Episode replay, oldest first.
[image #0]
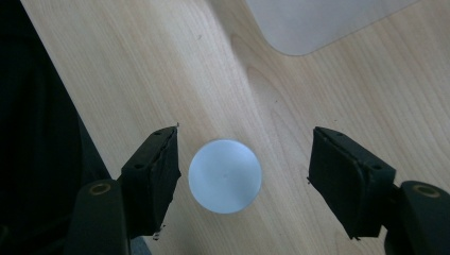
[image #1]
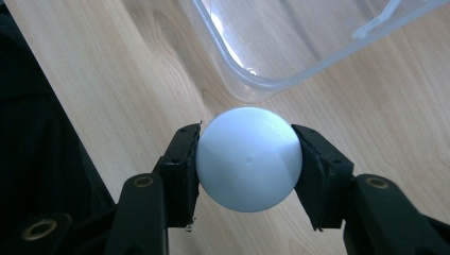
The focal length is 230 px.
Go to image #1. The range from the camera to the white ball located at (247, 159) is 84 millimetres.
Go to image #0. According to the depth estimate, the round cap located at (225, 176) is 122 millimetres from the camera.
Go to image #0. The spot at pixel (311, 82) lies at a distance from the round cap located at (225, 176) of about 111 millimetres.
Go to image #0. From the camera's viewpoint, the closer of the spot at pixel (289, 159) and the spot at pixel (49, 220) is the spot at pixel (289, 159).
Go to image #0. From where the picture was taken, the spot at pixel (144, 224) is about 72 millimetres away.
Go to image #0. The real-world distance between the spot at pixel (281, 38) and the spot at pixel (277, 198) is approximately 126 millimetres.
